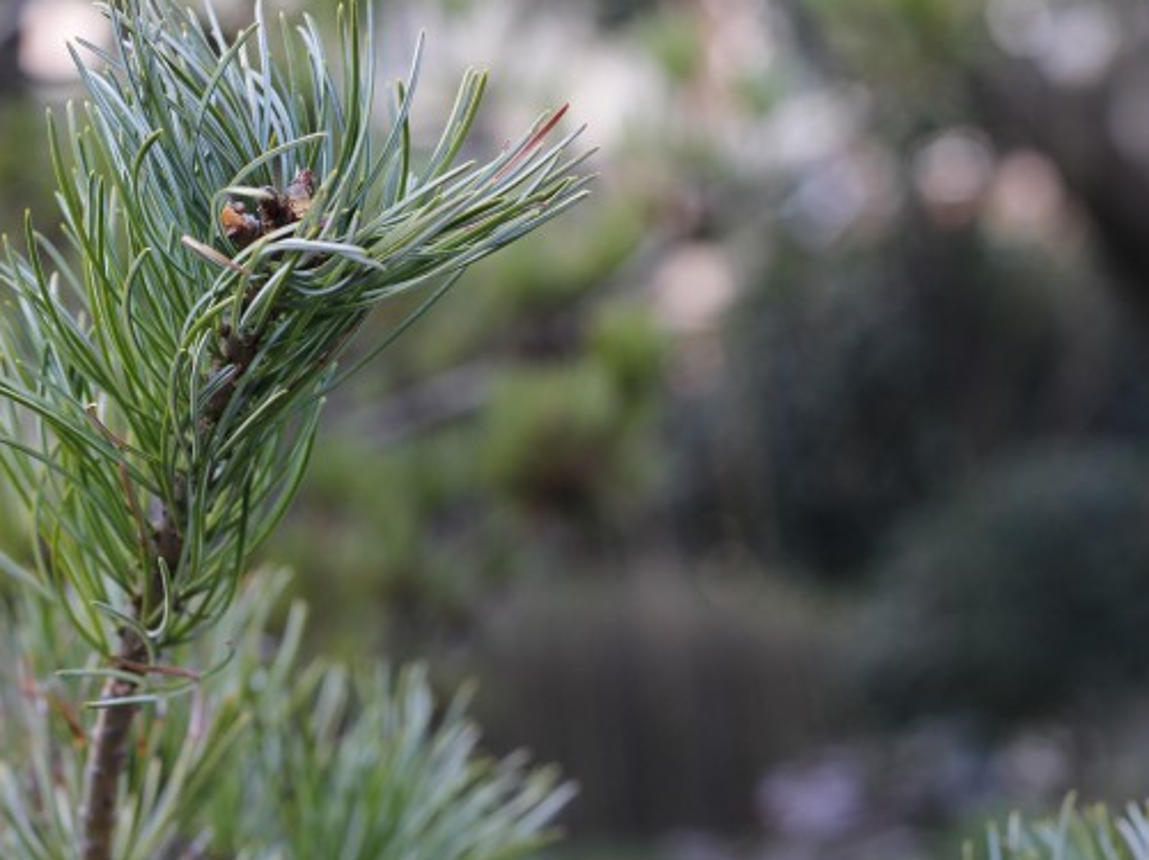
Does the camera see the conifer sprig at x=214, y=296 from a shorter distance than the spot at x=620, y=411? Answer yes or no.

yes

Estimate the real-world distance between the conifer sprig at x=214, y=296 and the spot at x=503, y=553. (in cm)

Measured point to point, the conifer sprig at x=214, y=296 and the spot at x=503, y=553 are 19.5 centimeters apart.

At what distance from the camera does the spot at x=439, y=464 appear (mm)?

In camera coordinates, the spot at x=439, y=464 has a depth of 564 millimeters.

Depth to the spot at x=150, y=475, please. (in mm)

The distance between the lens and the spot at x=150, y=475 is 383 millimeters.

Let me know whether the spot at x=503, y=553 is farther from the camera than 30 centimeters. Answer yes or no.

yes

